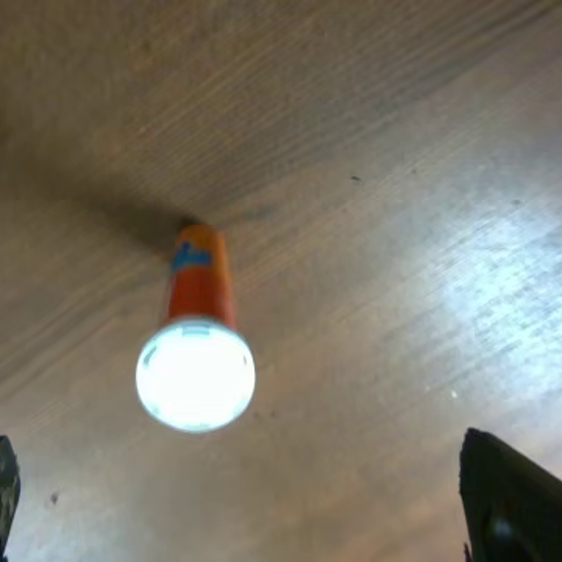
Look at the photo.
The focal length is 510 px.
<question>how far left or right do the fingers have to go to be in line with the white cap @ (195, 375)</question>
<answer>Left by 0.007 metres.</answer>
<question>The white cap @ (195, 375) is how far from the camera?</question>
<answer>Approximately 0.149 metres.</answer>
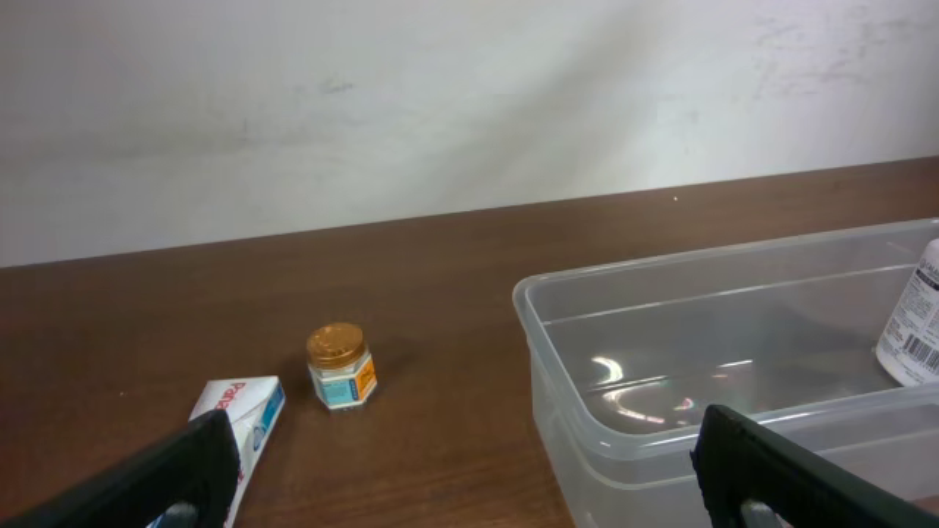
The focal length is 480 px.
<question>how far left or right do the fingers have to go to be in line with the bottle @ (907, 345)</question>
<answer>Right by 0.296 metres.</answer>
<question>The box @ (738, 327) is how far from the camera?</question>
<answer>Approximately 0.329 metres.</answer>
